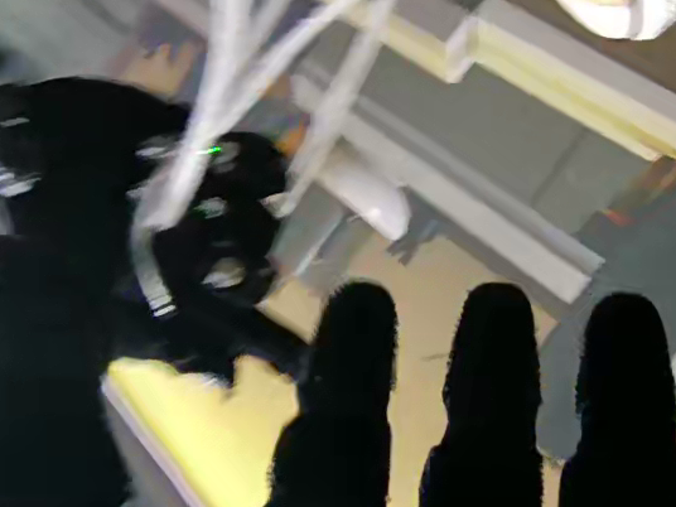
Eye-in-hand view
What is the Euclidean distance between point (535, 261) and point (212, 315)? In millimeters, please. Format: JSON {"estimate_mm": 321}
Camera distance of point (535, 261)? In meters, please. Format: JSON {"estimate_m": 0.54}
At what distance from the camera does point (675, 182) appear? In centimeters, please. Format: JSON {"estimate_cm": 48}
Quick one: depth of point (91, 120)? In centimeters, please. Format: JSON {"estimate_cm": 27}
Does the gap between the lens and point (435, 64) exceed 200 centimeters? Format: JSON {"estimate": false}
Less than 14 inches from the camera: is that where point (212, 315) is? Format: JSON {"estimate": true}
